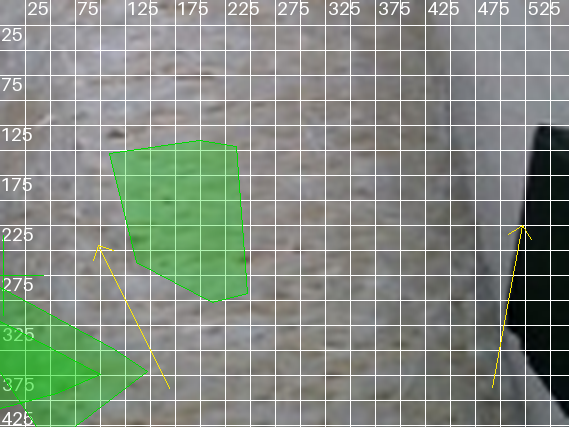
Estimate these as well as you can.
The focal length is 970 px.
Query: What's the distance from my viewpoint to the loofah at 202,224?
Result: 2.8 inches
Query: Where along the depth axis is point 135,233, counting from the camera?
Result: 2.8 inches
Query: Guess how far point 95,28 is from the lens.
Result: 3.0 inches
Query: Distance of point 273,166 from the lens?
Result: 2.9 inches
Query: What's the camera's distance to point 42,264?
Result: 2.8 inches
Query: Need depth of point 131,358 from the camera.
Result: 2.7 inches
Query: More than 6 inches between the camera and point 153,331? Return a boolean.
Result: false
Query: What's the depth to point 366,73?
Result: 3.1 inches
